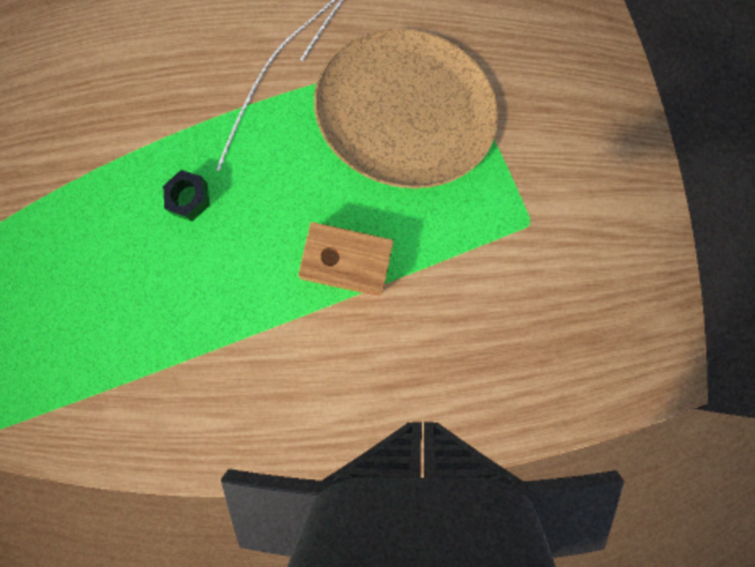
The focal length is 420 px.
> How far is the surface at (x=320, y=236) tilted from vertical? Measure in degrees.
90°
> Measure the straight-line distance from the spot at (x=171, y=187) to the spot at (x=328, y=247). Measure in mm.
155 mm
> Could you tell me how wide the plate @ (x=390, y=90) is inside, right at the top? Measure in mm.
178 mm
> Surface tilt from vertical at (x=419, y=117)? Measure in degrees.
90°
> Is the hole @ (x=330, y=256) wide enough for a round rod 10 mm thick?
Yes
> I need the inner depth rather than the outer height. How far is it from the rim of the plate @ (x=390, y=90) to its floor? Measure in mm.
11 mm
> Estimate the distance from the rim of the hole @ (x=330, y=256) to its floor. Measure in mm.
14 mm
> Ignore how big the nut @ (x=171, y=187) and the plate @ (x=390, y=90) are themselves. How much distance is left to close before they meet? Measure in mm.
115 mm
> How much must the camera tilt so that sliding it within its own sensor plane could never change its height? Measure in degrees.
8°
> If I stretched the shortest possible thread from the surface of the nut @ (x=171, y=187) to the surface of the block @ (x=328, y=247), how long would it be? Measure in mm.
99 mm
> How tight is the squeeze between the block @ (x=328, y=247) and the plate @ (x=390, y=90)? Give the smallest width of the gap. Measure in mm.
51 mm
